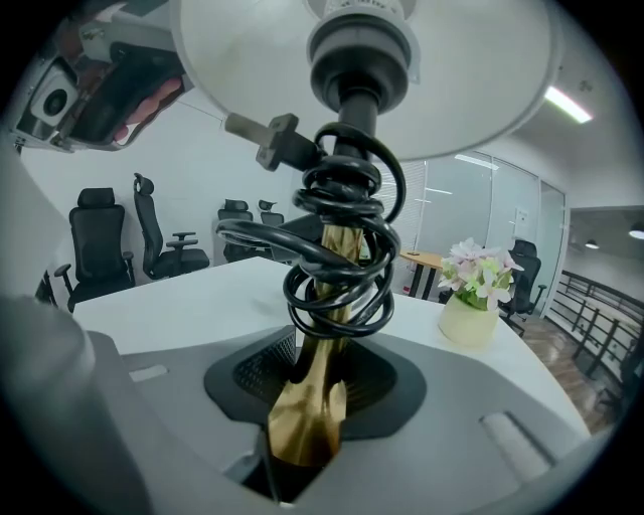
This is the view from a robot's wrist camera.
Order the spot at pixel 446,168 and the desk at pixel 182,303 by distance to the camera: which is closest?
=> The desk at pixel 182,303, I think.
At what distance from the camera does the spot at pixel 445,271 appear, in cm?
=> 27.2 cm from the camera.
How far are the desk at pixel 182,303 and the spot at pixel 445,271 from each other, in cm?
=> My estimate is 54.5 cm.
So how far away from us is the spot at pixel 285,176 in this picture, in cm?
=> Close to 239.6 cm.
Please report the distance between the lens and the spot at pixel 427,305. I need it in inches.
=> It's roughly 14.0 in from the lens.
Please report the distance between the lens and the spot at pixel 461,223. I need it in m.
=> Maybe 1.590 m.
